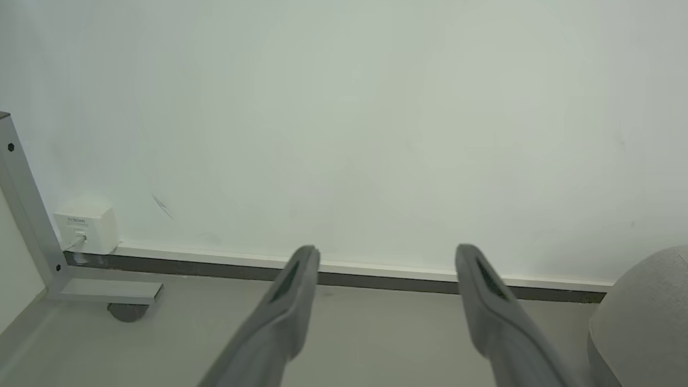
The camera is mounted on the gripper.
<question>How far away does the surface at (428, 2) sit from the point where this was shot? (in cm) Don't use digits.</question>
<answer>fifty-six centimetres</answer>
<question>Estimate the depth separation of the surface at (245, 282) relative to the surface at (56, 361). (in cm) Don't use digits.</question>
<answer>twenty-one centimetres</answer>
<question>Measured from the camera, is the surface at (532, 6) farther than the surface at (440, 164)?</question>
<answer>nope</answer>
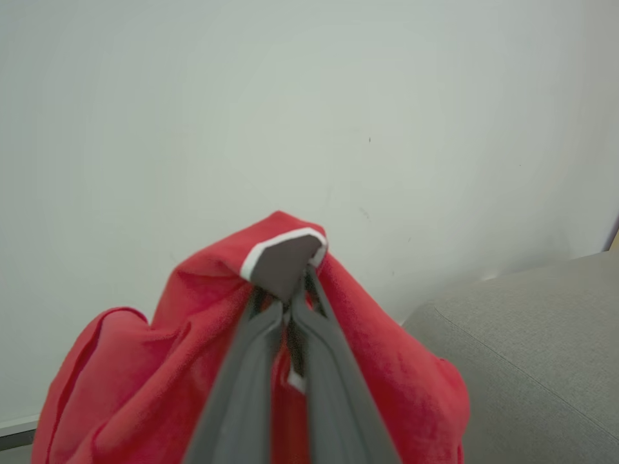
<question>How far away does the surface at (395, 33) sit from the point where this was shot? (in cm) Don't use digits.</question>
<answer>sixty-four centimetres</answer>
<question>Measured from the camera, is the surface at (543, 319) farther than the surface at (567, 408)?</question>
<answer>yep</answer>
